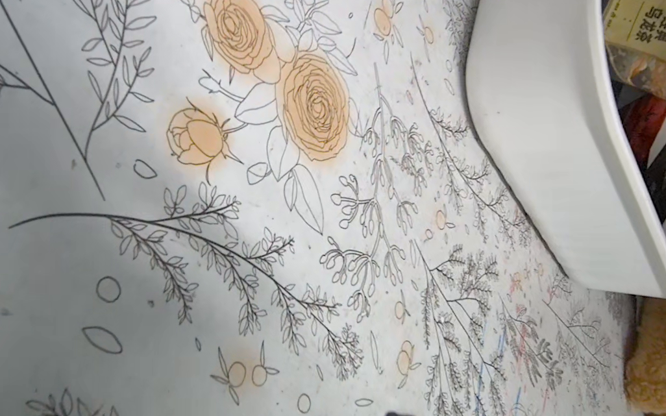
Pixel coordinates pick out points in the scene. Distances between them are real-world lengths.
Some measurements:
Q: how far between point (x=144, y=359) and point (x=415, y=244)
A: 137 mm.
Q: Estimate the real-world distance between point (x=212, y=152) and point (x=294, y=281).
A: 51 mm.
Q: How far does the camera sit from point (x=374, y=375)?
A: 182 mm.
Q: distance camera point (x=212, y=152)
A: 129 mm.
